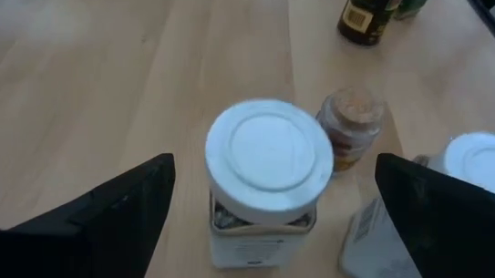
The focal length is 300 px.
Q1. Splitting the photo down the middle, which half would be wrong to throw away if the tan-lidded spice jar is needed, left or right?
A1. Right

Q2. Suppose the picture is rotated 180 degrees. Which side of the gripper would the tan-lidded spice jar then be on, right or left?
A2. Left

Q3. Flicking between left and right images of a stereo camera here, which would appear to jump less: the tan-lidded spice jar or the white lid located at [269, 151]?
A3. The tan-lidded spice jar

